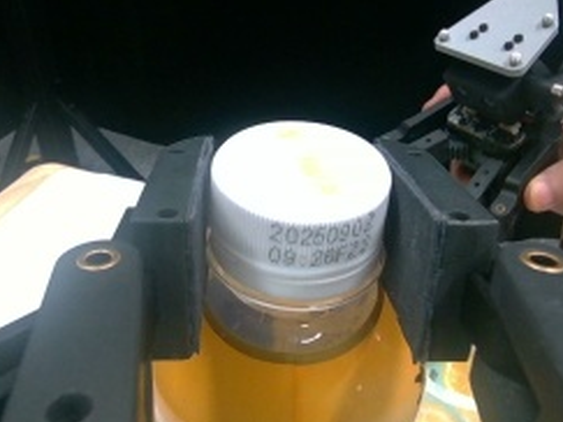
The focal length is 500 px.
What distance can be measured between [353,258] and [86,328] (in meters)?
0.047

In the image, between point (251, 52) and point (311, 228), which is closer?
point (311, 228)

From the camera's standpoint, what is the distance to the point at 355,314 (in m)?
0.098

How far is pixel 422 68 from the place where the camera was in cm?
117.2

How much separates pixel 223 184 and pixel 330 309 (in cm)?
3.0

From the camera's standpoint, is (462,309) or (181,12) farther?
(181,12)

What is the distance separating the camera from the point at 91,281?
0.068m

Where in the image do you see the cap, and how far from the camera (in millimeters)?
[300,188], 91 millimeters

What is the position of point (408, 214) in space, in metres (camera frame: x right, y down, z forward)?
(0.022, 0.001, 0.090)

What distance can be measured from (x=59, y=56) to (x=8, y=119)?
0.849 ft

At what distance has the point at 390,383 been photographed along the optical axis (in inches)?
3.95

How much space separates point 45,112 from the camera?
1453 mm

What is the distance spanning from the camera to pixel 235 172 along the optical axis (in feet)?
0.307

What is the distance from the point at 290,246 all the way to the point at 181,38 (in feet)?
4.430

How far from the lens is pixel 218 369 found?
10.0 cm

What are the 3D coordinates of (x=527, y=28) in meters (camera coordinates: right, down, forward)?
(0.124, -0.092, 0.256)

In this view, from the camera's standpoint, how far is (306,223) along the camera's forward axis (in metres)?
0.083

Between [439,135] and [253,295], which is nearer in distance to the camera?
[253,295]
